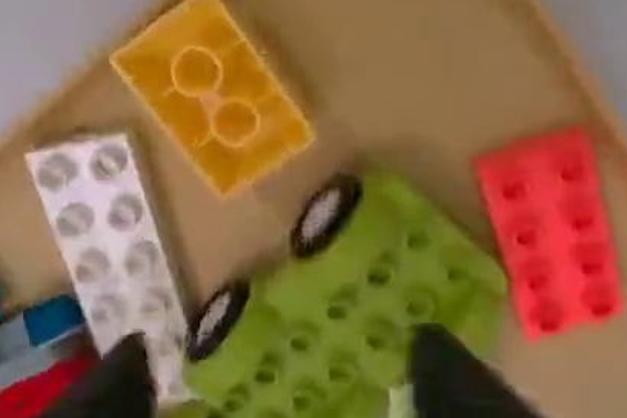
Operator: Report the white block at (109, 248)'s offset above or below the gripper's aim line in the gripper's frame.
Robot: Down: 41 mm
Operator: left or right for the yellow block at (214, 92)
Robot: Left
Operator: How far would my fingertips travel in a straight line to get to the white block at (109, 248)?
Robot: 111 mm
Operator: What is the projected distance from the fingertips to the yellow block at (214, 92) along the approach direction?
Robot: 80 mm
